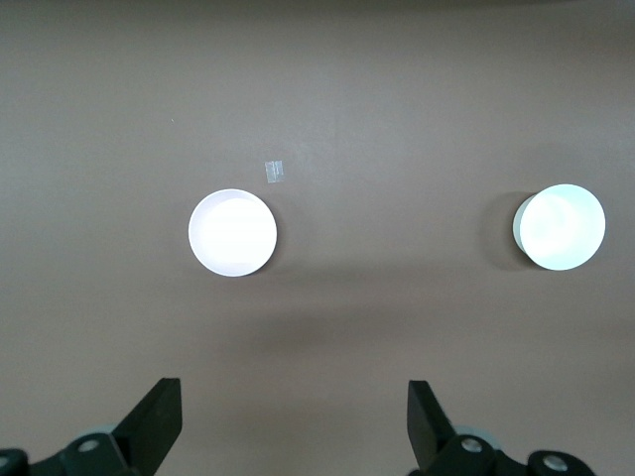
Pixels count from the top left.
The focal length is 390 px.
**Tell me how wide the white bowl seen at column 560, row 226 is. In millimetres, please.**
~121 millimetres

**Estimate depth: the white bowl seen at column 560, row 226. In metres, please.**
~0.556 metres

